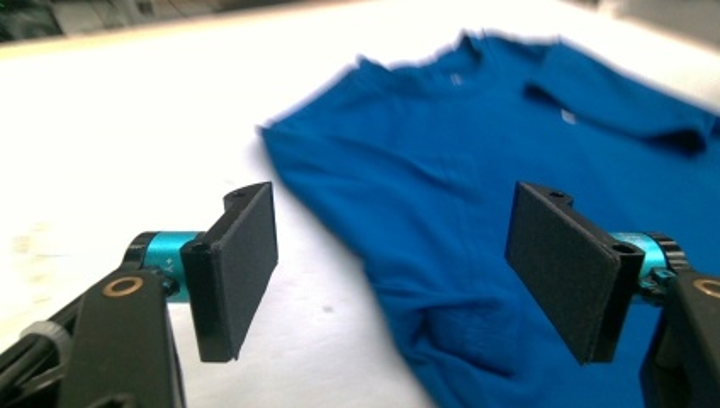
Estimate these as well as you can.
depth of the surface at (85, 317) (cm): 5.6
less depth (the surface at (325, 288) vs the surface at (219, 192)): surface at (325, 288)
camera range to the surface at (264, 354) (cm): 12.7
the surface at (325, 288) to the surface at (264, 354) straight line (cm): 3.4
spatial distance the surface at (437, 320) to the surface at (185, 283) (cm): 9.1
